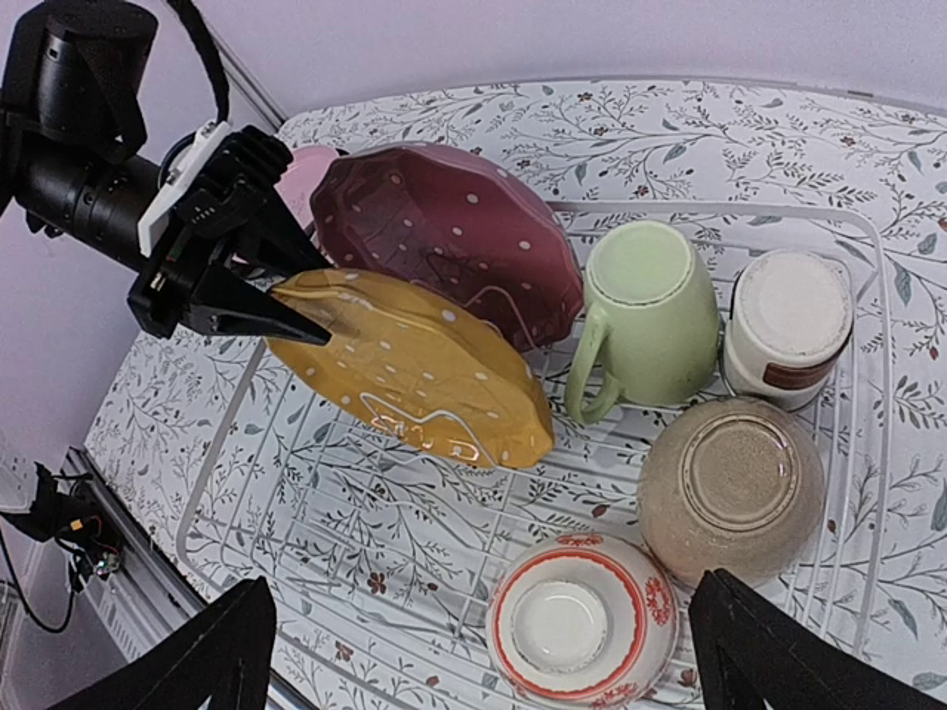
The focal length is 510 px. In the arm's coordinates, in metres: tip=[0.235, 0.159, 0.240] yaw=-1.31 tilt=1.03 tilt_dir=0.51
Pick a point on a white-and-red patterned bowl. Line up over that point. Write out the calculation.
White-and-red patterned bowl: pixel (576, 623)
Going straight down, the gripper lands at: (605, 611)
Error right in the picture ~ -0.015 m
Error up in the picture ~ -0.004 m
Picture right, in the arm's axes = (cos(yaw), sin(yaw)) = (cos(-1.31), sin(-1.31)) = (0.258, -0.966)
Picture up, in the arm's axes = (-sin(yaw), cos(yaw)) = (0.966, 0.258)
Move = error right * picture right + error up * picture up = -0.015 * (0.258, -0.966) + (-0.004) * (0.966, 0.258) = (-0.008, 0.013) m
Goal = tip + move = (0.235, 0.159) + (-0.008, 0.013) = (0.227, 0.172) m
Distance to move = sqrt((-0.008)**2 + 0.013**2) = 0.015 m
Lined up to begin with (within 0.02 m)? 0.015 < 0.02, so yes
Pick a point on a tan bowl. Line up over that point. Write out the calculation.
Tan bowl: pixel (728, 505)
Going straight down, the gripper lands at: (605, 611)
Error right in the picture ~ 0.065 m
Error up in the picture ~ 0.041 m
Picture right, in the arm's axes = (cos(yaw), sin(yaw)) = (cos(-1.31), sin(-1.31)) = (0.258, -0.966)
Picture up, in the arm's axes = (-sin(yaw), cos(yaw)) = (0.966, 0.258)
Move = error right * picture right + error up * picture up = 0.065 * (0.258, -0.966) + 0.041 * (0.966, 0.258) = (0.056, -0.052) m
Goal = tip + move = (0.235, 0.159) + (0.056, -0.052) = (0.291, 0.107) m
Distance to move = sqrt(0.056**2 + (-0.052)**2) = 0.076 m
Lined up to begin with (within 0.02 m)? 0.076 >= 0.02, so no
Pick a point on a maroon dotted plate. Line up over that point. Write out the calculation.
Maroon dotted plate: pixel (444, 237)
Going straight down, the gripper lands at: (605, 611)
Error right in the picture ~ -0.067 m
Error up in the picture ~ 0.226 m
Picture right, in the arm's axes = (cos(yaw), sin(yaw)) = (cos(-1.31), sin(-1.31)) = (0.258, -0.966)
Picture up, in the arm's axes = (-sin(yaw), cos(yaw)) = (0.966, 0.258)
Move = error right * picture right + error up * picture up = -0.067 * (0.258, -0.966) + 0.226 * (0.966, 0.258) = (0.201, 0.123) m
Goal = tip + move = (0.235, 0.159) + (0.201, 0.123) = (0.436, 0.282) m
Distance to move = sqrt(0.201**2 + 0.123**2) = 0.236 m
Lined up to begin with (within 0.02 m)? 0.236 >= 0.02, so no
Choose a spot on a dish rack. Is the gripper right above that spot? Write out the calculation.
Dish rack: pixel (341, 519)
Going straight down, the gripper lands at: (605, 611)
Error right in the picture ~ -0.222 m
Error up in the picture ~ 0.083 m
Picture right, in the arm's axes = (cos(yaw), sin(yaw)) = (cos(-1.31), sin(-1.31)) = (0.258, -0.966)
Picture up, in the arm's axes = (-sin(yaw), cos(yaw)) = (0.966, 0.258)
Move = error right * picture right + error up * picture up = -0.222 * (0.258, -0.966) + 0.083 * (0.966, 0.258) = (0.023, 0.236) m
Goal = tip + move = (0.235, 0.159) + (0.023, 0.236) = (0.258, 0.395) m
Distance to move = sqrt(0.023**2 + 0.236**2) = 0.237 m
Lined up (within 0.02 m)? 0.237 >= 0.02, so no
